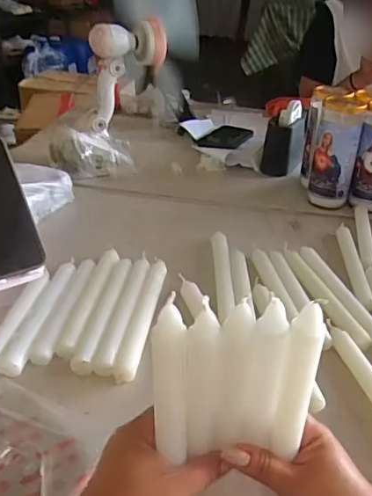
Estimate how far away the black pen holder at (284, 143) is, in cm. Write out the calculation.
Edges: (296, 119), (287, 175)
True size: about 11.4 cm
Size in the image = sqrt((296 - 287)^2 + (175 - 119)^2) = 57 px
Focal length: about 510 px
Distance from the camera = focal length * true size / size in the image = 510 * 11.4 / 57 = 102.0 cm
